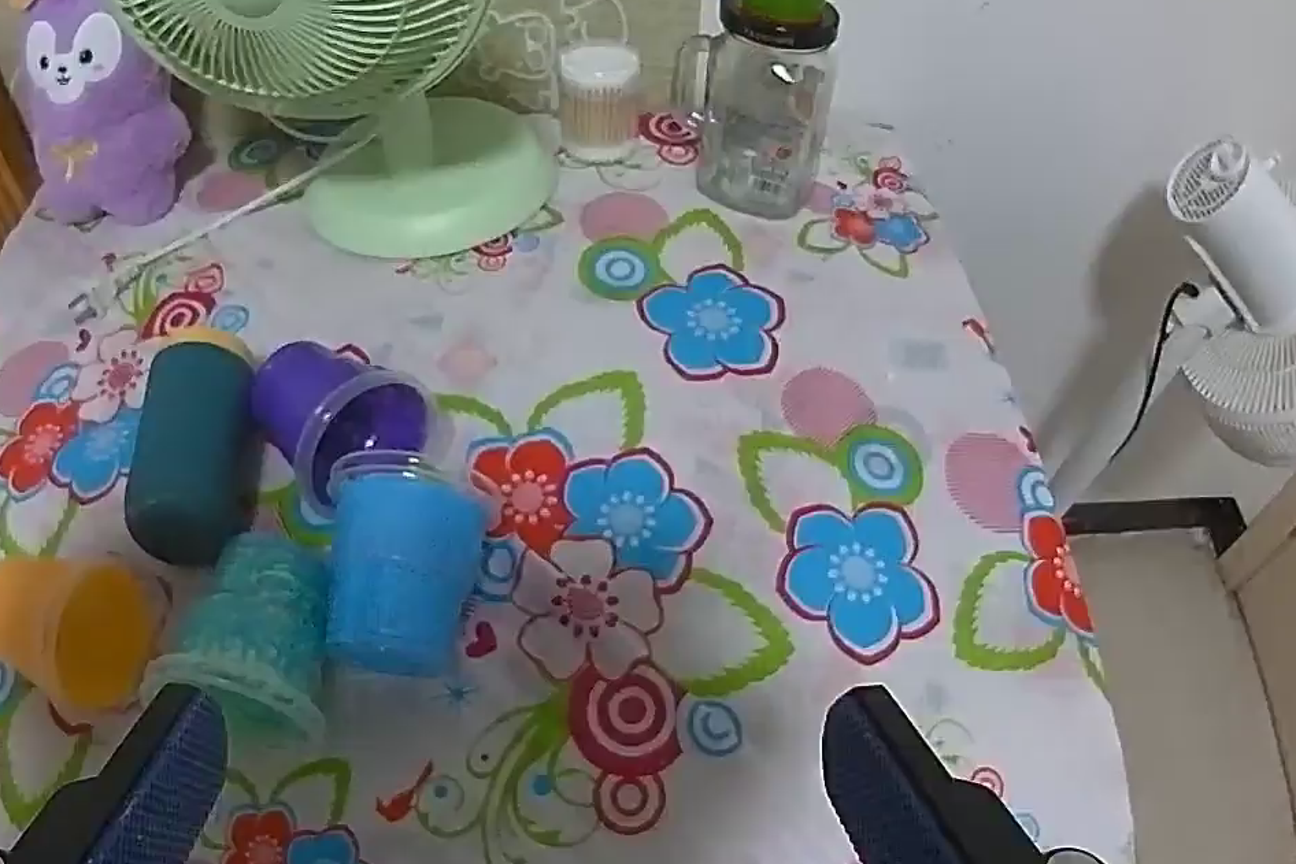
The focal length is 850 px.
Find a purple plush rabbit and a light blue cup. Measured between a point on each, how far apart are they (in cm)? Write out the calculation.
Purple plush rabbit: pixel (106, 122), depth ~ 51.2 cm
Light blue cup: pixel (410, 523), depth ~ 33.8 cm
Offset across the image ~ 36.8 cm
Depth offset = 51.2 - 33.8 = 17.4 cm
Straight-line distance = sqrt(offset across the image**2 + depth offset**2) = sqrt(36.8**2 + 17.4**2) = 40.7 cm
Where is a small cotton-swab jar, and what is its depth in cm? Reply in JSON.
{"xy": [600, 78], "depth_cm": 52.0}
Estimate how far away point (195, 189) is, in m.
0.595
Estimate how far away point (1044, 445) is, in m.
0.955
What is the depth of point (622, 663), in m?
0.361
